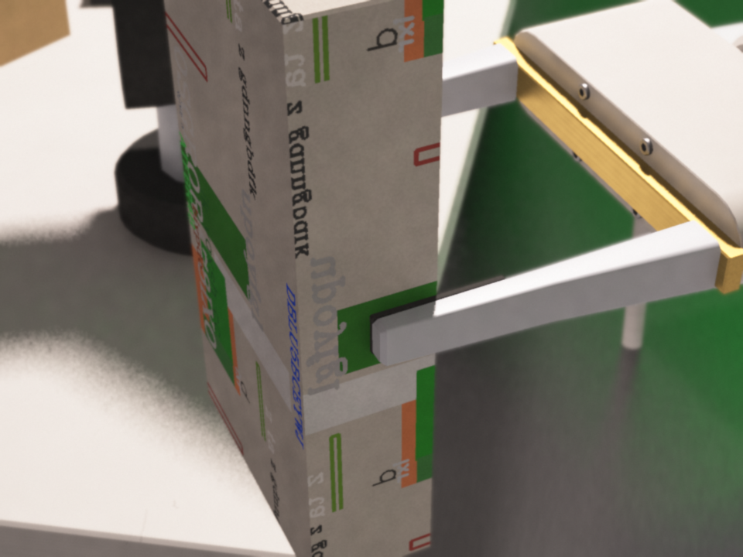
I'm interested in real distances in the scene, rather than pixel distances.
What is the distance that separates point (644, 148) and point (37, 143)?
66.5 centimetres

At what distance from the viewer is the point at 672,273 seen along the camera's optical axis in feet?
1.193

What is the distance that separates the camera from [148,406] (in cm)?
70.8

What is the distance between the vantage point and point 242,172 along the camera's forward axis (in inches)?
13.65

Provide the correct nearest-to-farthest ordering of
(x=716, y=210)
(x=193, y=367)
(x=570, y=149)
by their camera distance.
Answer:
(x=716, y=210)
(x=570, y=149)
(x=193, y=367)

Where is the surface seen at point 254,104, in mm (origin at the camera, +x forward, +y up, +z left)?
(321, 41, 27)

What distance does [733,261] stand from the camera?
0.363 m

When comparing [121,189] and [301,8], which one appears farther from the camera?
[121,189]

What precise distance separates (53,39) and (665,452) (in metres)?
1.003

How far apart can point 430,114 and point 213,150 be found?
7.7 centimetres

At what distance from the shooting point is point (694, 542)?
1633 mm

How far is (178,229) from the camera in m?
0.826

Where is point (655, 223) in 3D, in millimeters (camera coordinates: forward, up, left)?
(391, 16, -81)

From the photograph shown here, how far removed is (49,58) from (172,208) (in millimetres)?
351

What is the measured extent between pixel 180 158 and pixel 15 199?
138 mm

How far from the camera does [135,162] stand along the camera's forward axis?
87.1cm

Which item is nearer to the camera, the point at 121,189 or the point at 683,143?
the point at 683,143

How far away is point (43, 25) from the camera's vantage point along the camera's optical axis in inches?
44.32

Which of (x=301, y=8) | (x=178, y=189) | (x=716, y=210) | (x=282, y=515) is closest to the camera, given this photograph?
(x=301, y=8)

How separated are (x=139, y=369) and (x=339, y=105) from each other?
0.457 m

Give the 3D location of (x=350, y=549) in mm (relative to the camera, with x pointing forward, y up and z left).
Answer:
(396, -78, 6)

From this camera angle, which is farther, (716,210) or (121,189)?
(121,189)

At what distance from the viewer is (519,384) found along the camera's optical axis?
191.2cm
